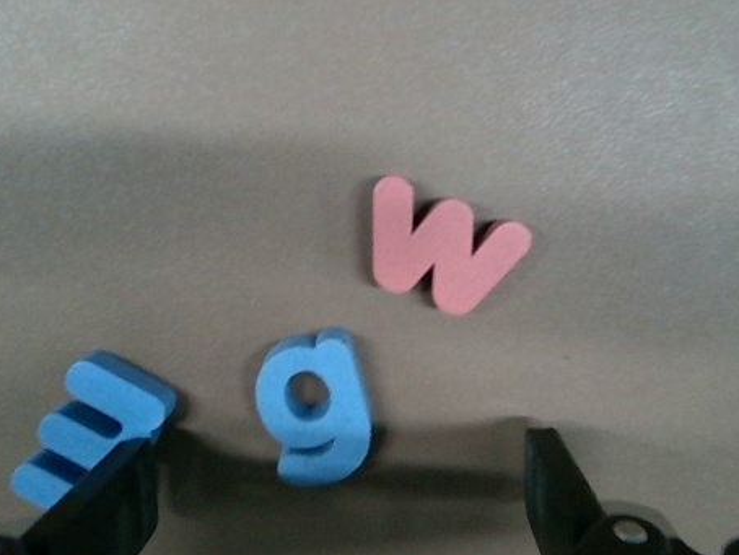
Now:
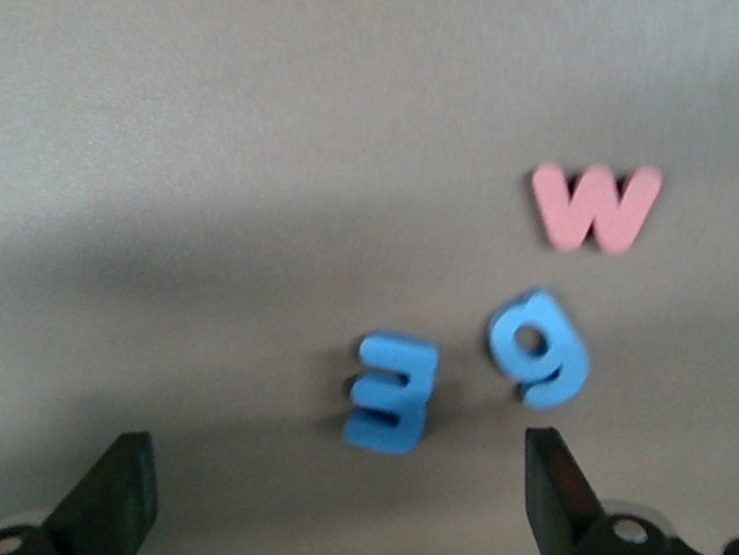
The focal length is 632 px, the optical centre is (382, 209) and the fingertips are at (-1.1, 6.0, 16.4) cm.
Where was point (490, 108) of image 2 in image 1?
[356, 79]
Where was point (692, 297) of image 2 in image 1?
[523, 397]
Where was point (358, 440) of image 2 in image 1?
[23, 489]
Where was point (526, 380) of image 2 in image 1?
[286, 444]
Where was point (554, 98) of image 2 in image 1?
[435, 98]
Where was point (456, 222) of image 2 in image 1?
[263, 214]
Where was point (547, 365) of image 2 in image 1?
[318, 433]
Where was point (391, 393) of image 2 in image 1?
[90, 438]
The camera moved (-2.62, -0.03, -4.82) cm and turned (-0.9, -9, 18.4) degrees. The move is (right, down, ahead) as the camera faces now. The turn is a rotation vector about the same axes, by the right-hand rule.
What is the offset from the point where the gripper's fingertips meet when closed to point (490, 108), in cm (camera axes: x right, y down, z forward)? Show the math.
Match in image 1: (356, 79)
Lens distortion: small
Without the rotation = (356, 79) rotated by (0.9, 9, -18.4) degrees = (412, 68)
Parallax in x = 412 − 490 = -78 px
Pixels from centre = 412 − 382 = 30 px
Depth = (focal length × move right − pixels from centre × move ahead) ÷ parallax = (632 × (-2.62) − 30 × (-4.82)) ÷ (-78) = (-1655.84 − (-144.6)) ÷ (-78) = -1511.24 ÷ (-78) = 19.4 cm
Right of the camera = (x − centre x) × depth ÷ focal length = (490 − 382) × 19.4 ÷ 632 = 3.3 cm
Down from the camera = (y − centre y) × depth ÷ focal length = (108 − 209) × 19.4 ÷ 632 = -3.1 cm
Offset = (right, down, depth) − fingertips = (3.3, -3.1, 19.4) − (-1.1, 6.0, 16.4) = (4.4, -9.1, 3.0) cm
Between the fingers? no
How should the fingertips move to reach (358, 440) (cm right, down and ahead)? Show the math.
Match in image 1: (23, 489)
Lens distortion: small
Without the rotation = (23, 489) rotated by (0.9, 9, -18.4) degrees = (240, 538)
Parallax in x = 240 − 358 = -118 px
Pixels from centre = 240 − 382 = -142 px
Depth = (focal length × move right − pixels from centre × move ahead) ÷ parallax = (632 × (-2.62) − (-142) × (-4.82)) ÷ (-118) = (-1655.84 − 684.44) ÷ (-118) = -2340.28 ÷ (-118) = 19.8 cm
Right of the camera = (x − centre x) × depth ÷ focal length = (358 − 382) × 19.8 ÷ 632 = -0.8 cm
Down from the camera = (y − centre y) × depth ÷ focal length = (440 − 209) × 19.8 ÷ 632 = 7.2 cm
Offset = (right, down, depth) − fingertips = (-0.8, 7.2, 19.8) − (-1.1, 6.0, 16.4) = (0.3, 1.2, 3.4) cm
Between the fingers? no
